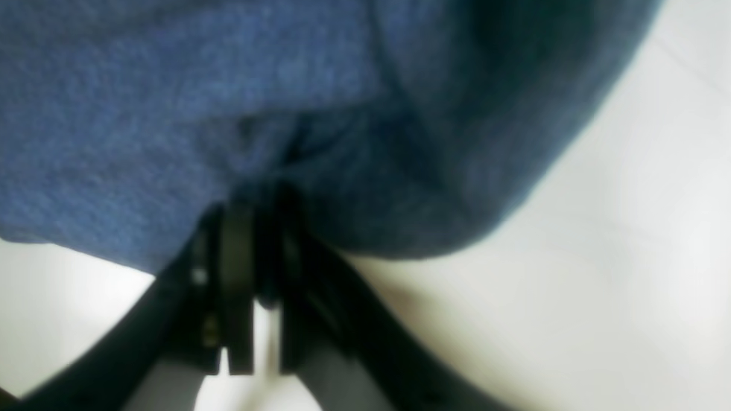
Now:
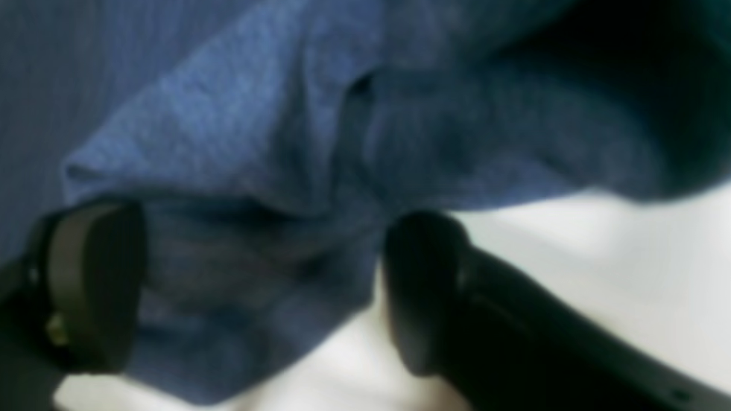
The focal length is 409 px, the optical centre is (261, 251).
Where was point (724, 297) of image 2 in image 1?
[573, 258]
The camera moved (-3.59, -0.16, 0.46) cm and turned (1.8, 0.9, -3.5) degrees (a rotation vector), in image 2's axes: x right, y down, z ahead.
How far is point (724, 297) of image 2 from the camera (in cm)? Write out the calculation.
Same point in image 1: (573, 258)
Lens distortion: too large to triangulate
Depth ≈ 9.4 cm
